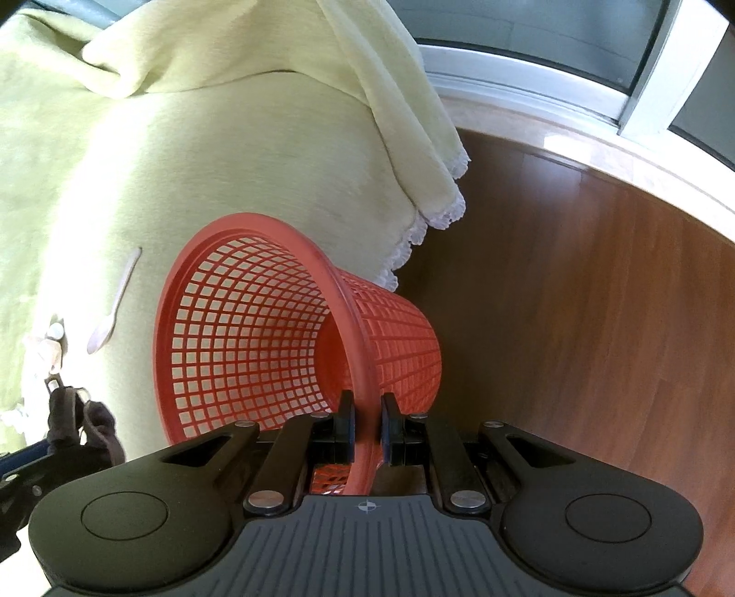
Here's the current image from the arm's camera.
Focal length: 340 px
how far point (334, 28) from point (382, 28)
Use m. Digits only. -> 0.058
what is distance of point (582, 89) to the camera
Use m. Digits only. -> 0.527
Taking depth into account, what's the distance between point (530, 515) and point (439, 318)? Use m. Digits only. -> 0.621
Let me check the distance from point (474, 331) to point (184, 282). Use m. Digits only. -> 0.557
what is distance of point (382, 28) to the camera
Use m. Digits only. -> 0.263
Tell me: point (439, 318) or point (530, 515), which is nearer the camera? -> point (530, 515)
